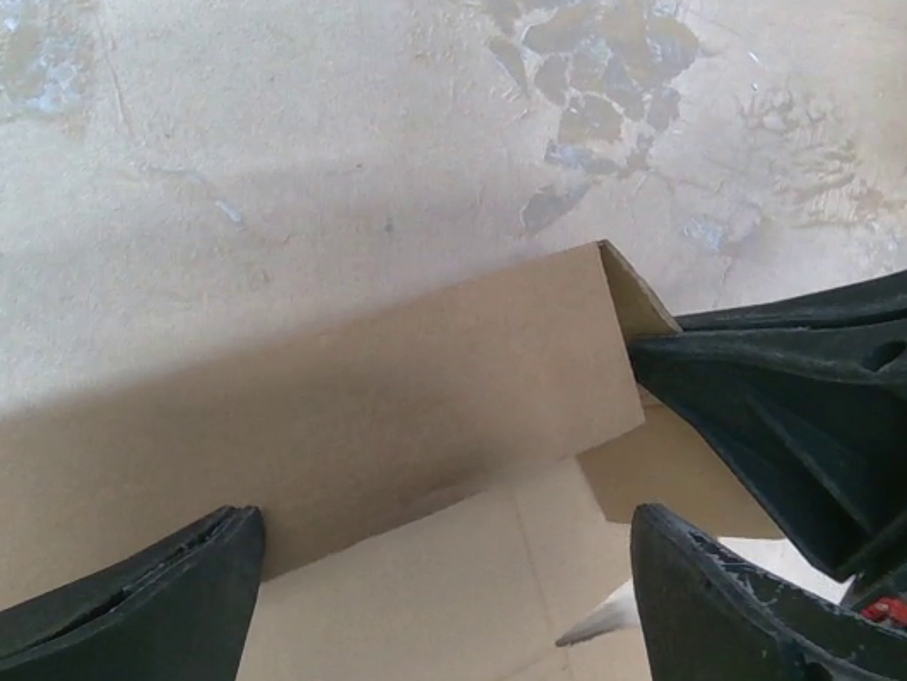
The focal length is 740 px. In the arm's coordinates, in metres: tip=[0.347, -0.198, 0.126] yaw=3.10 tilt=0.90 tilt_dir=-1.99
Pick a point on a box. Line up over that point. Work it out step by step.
Box: at (442, 440)
Spot straight below the gripper: (414, 508)
Gap right in the image ≈ 0.006 m
Gap up in the image ≈ 0.015 m
Image right, in the arm's axes = (cos(yaw), sin(yaw)) = (cos(3.10), sin(3.10)) = (-0.999, 0.042)
Image up, in the arm's axes = (-sin(yaw), cos(yaw)) = (-0.042, -0.999)
Move = gap right × image right + gap up × image up = 0.006 × (-0.999, 0.042) + 0.015 × (-0.042, -0.999) = (-0.007, -0.015) m
New position = tip + move = (0.347, -0.198) + (-0.007, -0.015) = (0.340, -0.213) m
Length of the move = √((-0.007)² + (-0.015)²) = 0.017 m
Already lined up (within 0.02 m)? 0.017 < 0.02, so yes
